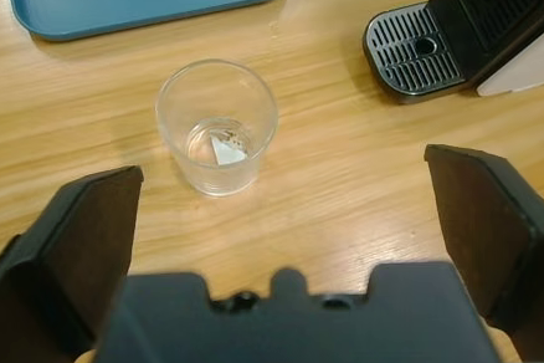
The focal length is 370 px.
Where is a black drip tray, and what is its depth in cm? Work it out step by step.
Pixel: (406, 46)
Edge pixels: (387, 12), (429, 95)
Size in the image = √((429 − 387)² + (95 − 12)²) = 93 px
Real size ≈ 8.4 cm
Distance from the camera = focal length × real size / size in the image = 370 × 8.4 / 93 = 33.4 cm
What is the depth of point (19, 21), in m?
0.294
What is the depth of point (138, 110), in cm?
30.0
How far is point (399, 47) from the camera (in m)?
0.319
